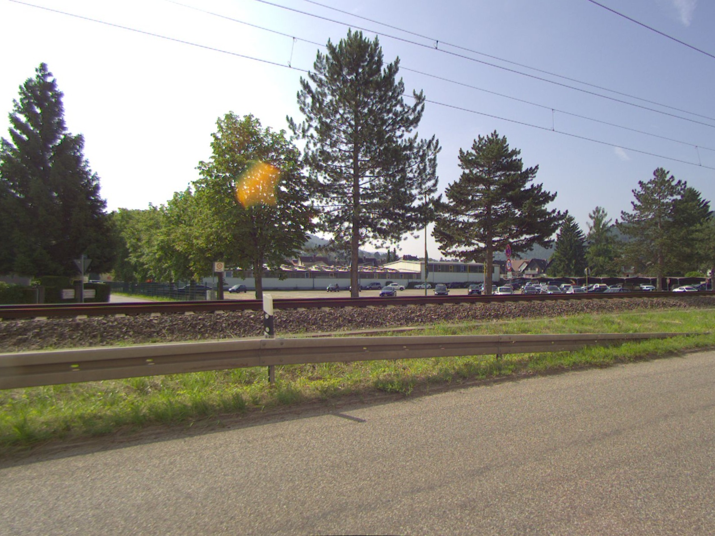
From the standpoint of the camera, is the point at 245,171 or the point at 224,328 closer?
the point at 224,328

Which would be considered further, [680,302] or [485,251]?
[485,251]

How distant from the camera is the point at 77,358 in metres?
6.31

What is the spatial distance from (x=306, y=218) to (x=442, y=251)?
46.1 ft

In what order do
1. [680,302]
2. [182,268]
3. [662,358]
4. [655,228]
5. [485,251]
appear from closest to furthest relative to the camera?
1. [662,358]
2. [680,302]
3. [485,251]
4. [182,268]
5. [655,228]

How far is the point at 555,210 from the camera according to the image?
110ft

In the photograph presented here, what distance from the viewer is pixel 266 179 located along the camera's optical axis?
84.6ft

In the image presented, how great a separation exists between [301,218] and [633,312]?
2158 cm

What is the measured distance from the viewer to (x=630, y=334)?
9187mm

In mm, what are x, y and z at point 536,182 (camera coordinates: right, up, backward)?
(13457, 6194, -32899)

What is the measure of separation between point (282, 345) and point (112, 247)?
85.2 feet

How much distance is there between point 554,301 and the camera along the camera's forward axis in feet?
46.4

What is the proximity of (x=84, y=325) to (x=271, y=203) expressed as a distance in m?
18.8

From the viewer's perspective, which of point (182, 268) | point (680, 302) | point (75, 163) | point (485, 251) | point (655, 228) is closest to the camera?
point (680, 302)

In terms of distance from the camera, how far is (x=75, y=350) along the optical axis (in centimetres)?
689

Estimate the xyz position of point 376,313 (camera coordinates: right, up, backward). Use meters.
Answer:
(0.45, -1.04, -10.55)

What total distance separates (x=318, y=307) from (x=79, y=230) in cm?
2117

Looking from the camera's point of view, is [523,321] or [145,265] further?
[145,265]

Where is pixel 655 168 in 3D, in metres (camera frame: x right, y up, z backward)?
(30.72, 9.87, -45.00)

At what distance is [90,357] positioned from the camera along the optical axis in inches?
244

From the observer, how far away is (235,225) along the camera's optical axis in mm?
24283

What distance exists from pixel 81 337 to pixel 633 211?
174ft

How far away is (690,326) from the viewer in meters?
11.2
